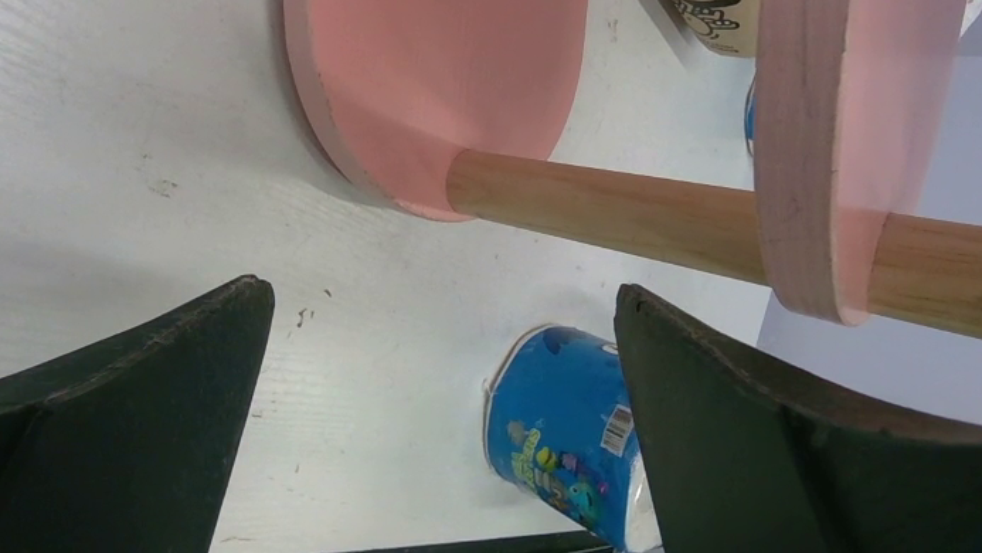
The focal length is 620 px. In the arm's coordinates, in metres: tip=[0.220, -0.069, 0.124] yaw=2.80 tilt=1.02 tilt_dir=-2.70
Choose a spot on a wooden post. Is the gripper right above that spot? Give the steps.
Wooden post: at (967, 280)
Spot straight below the gripper: (207, 217)
Error right in the image ≈ 0.093 m
Error up in the image ≈ 0.001 m
Image right, in the arm's axes = (cos(yaw), sin(yaw)) = (cos(2.80), sin(2.80)) = (-0.942, 0.335)
Image up, in the arm's axes = (-sin(yaw), cos(yaw)) = (-0.335, -0.942)
Move = error right × image right + error up × image up = 0.093 × (-0.942, 0.335) + 0.001 × (-0.335, -0.942) = (-0.088, 0.030) m
New position = tip + move = (0.220, -0.069) + (-0.088, 0.030) = (0.132, -0.039) m
Length of the move = √((-0.088)² + 0.030²) = 0.093 m
Lined up (within 0.02 m)? 0.093 ≥ 0.02, so no
